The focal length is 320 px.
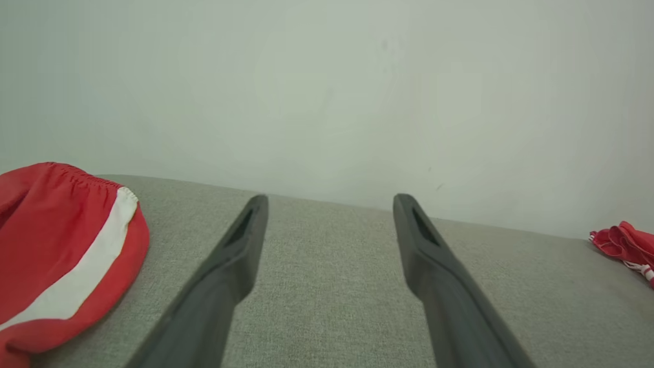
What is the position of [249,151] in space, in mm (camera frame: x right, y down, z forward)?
(-143, -61, 580)

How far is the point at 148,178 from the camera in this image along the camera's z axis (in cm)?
44.8

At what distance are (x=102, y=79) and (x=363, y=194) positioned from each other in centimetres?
50.6

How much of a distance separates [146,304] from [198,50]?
16.86 inches

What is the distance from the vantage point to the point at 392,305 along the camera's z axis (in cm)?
27.4

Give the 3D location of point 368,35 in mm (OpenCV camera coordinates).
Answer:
(69, -250, 523)

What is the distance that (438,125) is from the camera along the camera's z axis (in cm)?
58.7

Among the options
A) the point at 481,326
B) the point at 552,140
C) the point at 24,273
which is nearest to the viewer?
the point at 481,326

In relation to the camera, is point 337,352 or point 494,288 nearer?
point 337,352

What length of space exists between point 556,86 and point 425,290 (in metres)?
0.669

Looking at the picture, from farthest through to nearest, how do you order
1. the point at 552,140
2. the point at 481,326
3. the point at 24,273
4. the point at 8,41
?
1. the point at 552,140
2. the point at 8,41
3. the point at 24,273
4. the point at 481,326

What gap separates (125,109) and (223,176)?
0.661 feet

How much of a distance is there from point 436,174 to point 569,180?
0.286m

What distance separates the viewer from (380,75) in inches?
21.54

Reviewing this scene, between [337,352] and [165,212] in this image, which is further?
[165,212]

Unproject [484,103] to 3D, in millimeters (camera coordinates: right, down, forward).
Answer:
(289, -148, 577)

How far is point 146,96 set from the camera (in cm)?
53.5

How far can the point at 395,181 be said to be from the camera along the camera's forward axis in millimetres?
624

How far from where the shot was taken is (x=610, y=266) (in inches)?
17.59

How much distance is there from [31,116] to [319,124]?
0.507 metres

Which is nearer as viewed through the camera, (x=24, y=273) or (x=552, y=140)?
(x=24, y=273)

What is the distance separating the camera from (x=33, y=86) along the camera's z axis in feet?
1.685

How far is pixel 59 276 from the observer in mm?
232
